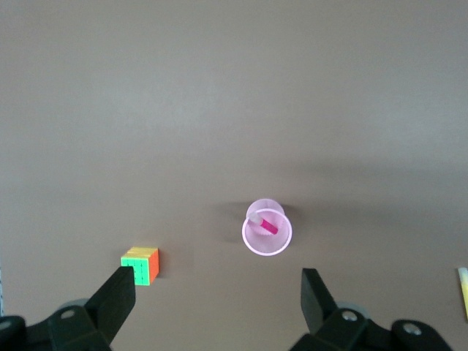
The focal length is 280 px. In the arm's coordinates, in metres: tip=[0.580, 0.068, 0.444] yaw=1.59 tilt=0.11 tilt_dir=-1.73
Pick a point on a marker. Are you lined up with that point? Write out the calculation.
Marker: at (254, 217)
Going straight down, the gripper lands at: (253, 192)
Offset right in the picture: about 0.005 m
Offset up in the picture: about -0.032 m
Picture right, in the arm's axes = (cos(yaw), sin(yaw)) = (cos(1.59), sin(1.59)) = (-0.019, 1.000)
Picture up, in the arm's axes = (-sin(yaw), cos(yaw)) = (-1.000, -0.019)
Move = offset right * picture right + offset up * picture up = 0.005 * (-0.019, 1.000) + (-0.032) * (-1.000, -0.019) = (0.032, 0.006) m
Goal = tip + move = (0.580, 0.068) + (0.032, 0.006) = (0.612, 0.074) m
Length of the move = sqrt(0.032^2 + 0.006^2) = 0.033 m
Lined up (within 0.02 m)? 0.033 >= 0.02, so no
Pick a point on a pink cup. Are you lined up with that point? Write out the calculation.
Pink cup: at (264, 243)
Going straight down, the gripper lands at: (253, 192)
Offset right in the picture: about 0.022 m
Offset up in the picture: about -0.098 m
Picture right, in the arm's axes = (cos(yaw), sin(yaw)) = (cos(1.59), sin(1.59)) = (-0.019, 1.000)
Picture up, in the arm's axes = (-sin(yaw), cos(yaw)) = (-1.000, -0.019)
Move = offset right * picture right + offset up * picture up = 0.022 * (-0.019, 1.000) + (-0.098) * (-1.000, -0.019) = (0.098, 0.024) m
Goal = tip + move = (0.580, 0.068) + (0.098, 0.024) = (0.678, 0.092) m
Length of the move = sqrt(0.098^2 + 0.024^2) = 0.101 m
Lined up (within 0.02 m)? 0.101 >= 0.02, so no
